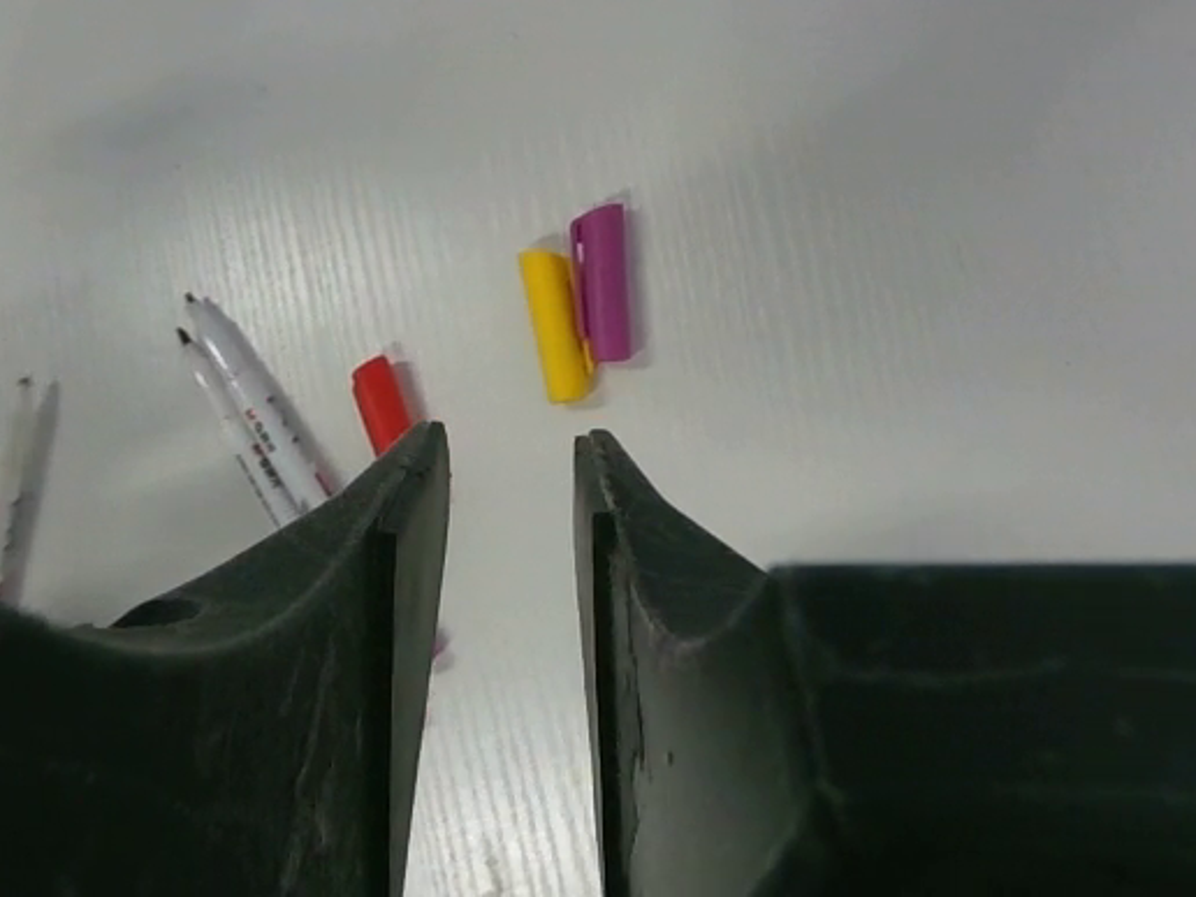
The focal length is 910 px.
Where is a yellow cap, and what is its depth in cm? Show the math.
Location: (545, 272)
Edge pixels: (541, 251), (574, 398)
Span in the image = √((574 - 541)² + (398 - 251)²) = 151 px
Actual span ≈ 4.0 cm
Distance = focal length × actual span / span in the image = 910 × 4.0 / 151 = 24.1 cm
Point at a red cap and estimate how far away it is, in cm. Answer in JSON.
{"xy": [376, 388], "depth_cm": 25.4}
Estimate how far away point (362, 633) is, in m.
0.079
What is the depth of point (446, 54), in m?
0.265
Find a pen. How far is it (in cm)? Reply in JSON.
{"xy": [253, 457], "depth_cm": 26.5}
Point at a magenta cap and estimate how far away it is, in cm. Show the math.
Location: (599, 235)
Edge pixels: (596, 208), (607, 361)
Span in the image = √((607 - 596)² + (361 - 208)²) = 153 px
Actual span ≈ 4.0 cm
Distance = focal length × actual span / span in the image = 910 × 4.0 / 153 = 23.8 cm
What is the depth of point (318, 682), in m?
0.063
